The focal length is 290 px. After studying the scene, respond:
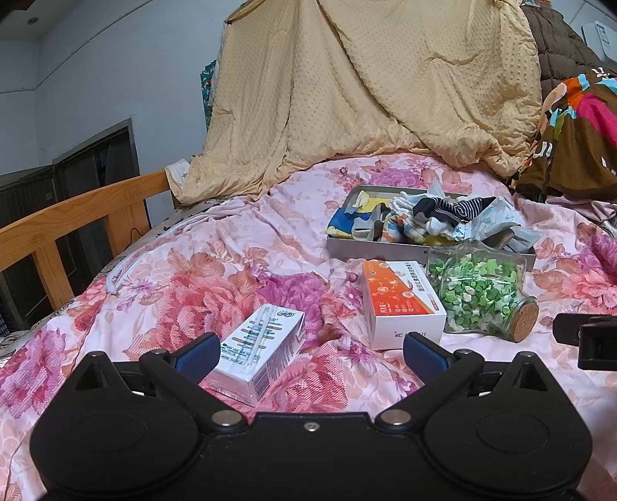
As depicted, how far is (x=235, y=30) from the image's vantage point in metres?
0.916

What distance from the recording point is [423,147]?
0.686 metres

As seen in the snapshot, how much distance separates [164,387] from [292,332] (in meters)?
0.211

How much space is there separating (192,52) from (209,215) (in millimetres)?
1105

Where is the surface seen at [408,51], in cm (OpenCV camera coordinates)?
(34.7, -77.4, 78.6)

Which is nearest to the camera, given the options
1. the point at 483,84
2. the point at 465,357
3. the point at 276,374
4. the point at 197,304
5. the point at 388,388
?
the point at 465,357

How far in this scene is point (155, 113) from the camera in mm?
1160

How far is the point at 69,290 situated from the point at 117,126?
1.362m

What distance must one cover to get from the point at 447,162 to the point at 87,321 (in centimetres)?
77.5

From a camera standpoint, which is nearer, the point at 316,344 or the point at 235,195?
the point at 316,344

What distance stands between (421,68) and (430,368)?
106.2 cm

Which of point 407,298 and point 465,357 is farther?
point 407,298

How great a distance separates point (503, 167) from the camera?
0.580 meters

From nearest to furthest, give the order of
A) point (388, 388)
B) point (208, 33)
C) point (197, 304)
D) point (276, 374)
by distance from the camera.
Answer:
point (388, 388), point (276, 374), point (197, 304), point (208, 33)

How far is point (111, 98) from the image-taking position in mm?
1135

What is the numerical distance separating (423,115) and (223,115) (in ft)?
2.362

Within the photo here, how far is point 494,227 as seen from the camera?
36.0 centimetres

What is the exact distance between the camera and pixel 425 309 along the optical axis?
10.82 inches

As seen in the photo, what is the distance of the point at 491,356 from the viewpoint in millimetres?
240

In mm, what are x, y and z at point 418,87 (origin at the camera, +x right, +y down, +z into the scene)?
(358, -598, 784)

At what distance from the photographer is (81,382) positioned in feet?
0.206

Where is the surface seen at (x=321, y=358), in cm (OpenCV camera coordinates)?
(0.8, 8.0, 24.0)

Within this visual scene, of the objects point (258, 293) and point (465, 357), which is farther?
point (258, 293)
